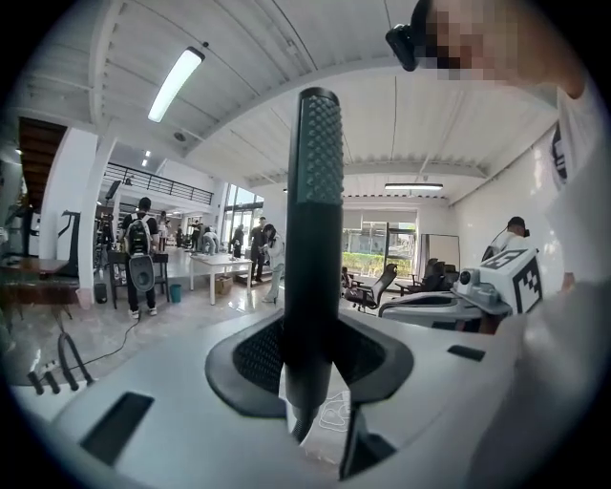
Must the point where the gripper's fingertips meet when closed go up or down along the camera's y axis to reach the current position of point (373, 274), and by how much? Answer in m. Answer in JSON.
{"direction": "down", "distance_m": 1.034}

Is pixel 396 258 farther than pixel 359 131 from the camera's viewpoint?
Yes

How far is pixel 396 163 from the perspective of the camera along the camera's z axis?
2.17 m

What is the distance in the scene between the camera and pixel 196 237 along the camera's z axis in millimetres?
4708

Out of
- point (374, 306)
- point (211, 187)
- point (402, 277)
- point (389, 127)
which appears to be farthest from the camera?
point (211, 187)

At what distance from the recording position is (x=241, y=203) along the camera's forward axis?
509.5 centimetres

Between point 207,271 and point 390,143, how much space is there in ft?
15.18

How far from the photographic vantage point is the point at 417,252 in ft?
11.68

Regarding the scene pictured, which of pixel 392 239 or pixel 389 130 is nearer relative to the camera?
pixel 389 130

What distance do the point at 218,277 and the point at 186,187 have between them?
402.8 centimetres

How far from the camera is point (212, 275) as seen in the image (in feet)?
7.12

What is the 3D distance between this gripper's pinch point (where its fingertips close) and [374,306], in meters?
2.35

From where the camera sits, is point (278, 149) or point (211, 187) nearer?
point (278, 149)

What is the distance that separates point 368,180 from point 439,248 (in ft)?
8.60

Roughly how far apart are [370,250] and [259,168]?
399.5 centimetres

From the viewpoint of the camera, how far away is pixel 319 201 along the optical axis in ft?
0.18

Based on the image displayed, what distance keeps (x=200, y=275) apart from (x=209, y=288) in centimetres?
62.0

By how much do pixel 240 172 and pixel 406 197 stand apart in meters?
4.64

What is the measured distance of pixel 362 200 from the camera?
4.22 metres

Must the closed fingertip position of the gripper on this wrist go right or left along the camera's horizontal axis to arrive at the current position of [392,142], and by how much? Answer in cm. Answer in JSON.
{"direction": "right", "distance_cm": 130.8}

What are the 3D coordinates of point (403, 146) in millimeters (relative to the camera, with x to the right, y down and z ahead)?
(1511, -1455, 1736)

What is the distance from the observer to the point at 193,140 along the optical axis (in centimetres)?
186.8

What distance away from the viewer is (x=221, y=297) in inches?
100.44

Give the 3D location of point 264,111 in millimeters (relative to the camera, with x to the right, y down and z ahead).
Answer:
(-517, -1670, 1450)

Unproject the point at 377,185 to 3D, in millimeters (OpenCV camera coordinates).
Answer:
(1856, -1417, 3350)

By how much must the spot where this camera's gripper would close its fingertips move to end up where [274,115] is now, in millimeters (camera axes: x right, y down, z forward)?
(-412, -1713, 1415)

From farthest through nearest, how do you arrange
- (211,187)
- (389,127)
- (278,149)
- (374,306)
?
(211,187) → (278,149) → (374,306) → (389,127)
